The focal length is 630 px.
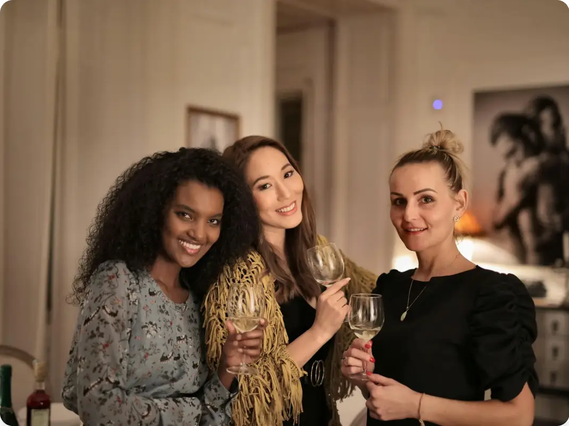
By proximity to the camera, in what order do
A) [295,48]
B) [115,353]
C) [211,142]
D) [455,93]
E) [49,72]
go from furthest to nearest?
1. [295,48]
2. [455,93]
3. [211,142]
4. [49,72]
5. [115,353]

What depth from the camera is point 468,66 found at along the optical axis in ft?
19.3

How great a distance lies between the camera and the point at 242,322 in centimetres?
168

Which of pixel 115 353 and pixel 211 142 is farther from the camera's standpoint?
pixel 211 142

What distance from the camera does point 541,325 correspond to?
16.3 ft

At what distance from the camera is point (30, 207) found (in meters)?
3.60

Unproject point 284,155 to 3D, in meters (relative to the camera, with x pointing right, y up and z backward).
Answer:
(0.00, 0.21, -2.29)

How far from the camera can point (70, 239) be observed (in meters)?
3.69

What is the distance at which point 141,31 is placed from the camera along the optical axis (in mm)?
4059

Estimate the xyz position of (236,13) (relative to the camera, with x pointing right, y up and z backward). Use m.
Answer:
(-0.35, 1.47, -4.65)

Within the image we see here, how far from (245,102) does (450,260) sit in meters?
3.15

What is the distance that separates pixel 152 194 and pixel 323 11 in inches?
204

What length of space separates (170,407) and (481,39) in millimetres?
5153

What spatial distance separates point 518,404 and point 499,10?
16.3 ft

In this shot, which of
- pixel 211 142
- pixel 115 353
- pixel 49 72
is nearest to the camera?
pixel 115 353

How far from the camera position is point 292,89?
23.3ft

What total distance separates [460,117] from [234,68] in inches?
92.4

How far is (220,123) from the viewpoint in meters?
4.54

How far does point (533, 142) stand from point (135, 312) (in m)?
4.67

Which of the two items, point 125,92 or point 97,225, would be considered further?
point 125,92

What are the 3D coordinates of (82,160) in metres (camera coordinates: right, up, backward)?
(-1.21, 0.31, -3.77)

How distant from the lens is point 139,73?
4047 mm

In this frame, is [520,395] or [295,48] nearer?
[520,395]
